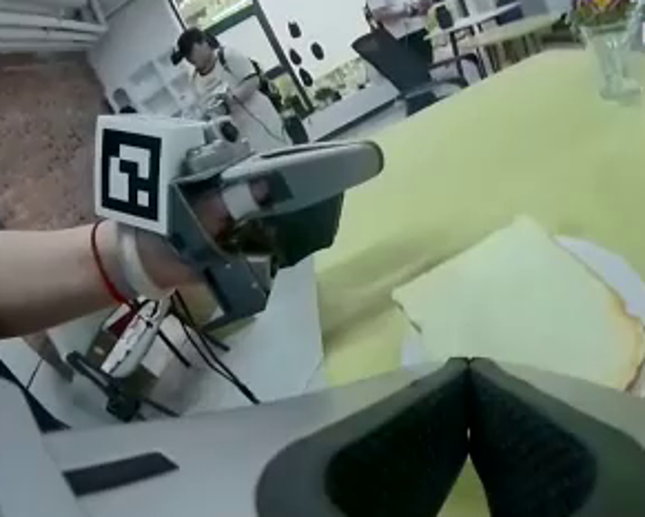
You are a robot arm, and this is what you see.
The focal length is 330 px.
The estimated depth of the spot at (413, 158) from the camera is 0.467 m.
The estimated depth of the spot at (643, 165) from the camera is 0.187 m.
The estimated depth of the spot at (240, 16) from the camera is 3.665 m.
The estimated depth of the spot at (424, 198) from the camera is 0.370 m.
The estimated depth of the spot at (295, 38) from the camera is 3.801 m.
